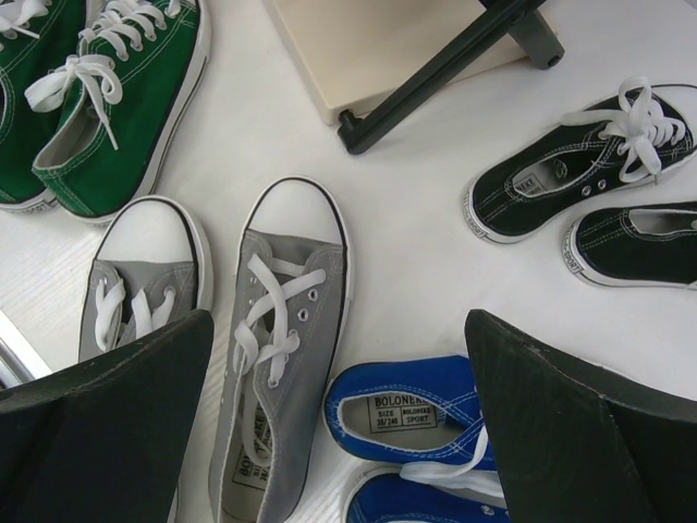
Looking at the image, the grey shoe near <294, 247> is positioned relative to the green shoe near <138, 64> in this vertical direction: down.
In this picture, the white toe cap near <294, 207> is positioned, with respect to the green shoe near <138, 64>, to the right.
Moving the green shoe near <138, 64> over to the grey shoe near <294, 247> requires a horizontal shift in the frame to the right.
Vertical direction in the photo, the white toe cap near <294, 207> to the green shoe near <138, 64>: up.
